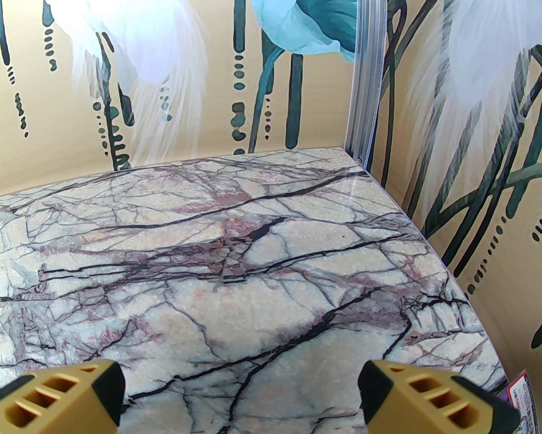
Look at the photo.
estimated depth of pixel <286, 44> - 0.36 m.
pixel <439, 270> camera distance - 0.24 m.
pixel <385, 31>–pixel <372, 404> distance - 0.47 m.
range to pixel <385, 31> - 0.32 m.
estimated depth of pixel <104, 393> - 0.07 m.
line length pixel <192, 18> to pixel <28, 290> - 0.39 m.
